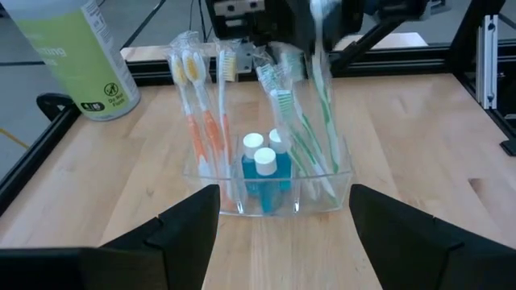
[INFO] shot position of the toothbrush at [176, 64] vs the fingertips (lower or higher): higher
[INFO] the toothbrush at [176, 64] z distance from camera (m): 0.268
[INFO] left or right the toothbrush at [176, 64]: left
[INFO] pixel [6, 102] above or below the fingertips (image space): above
